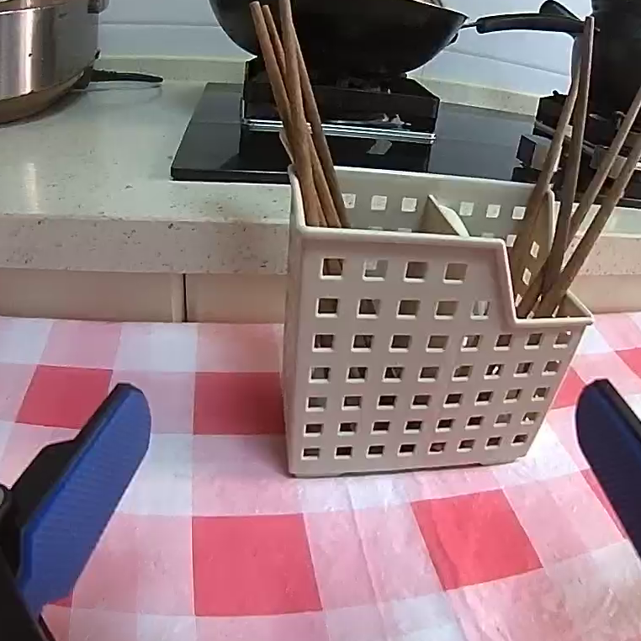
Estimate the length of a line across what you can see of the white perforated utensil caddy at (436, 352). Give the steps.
Physical span ~ 16.1 cm
Edges: (431, 467), (445, 176)
Span in the image = sqrt((445 - 431)**2 + (467 - 176)**2) = 291 px
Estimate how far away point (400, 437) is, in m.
0.25
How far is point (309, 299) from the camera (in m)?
0.21
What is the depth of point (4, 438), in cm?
23.2
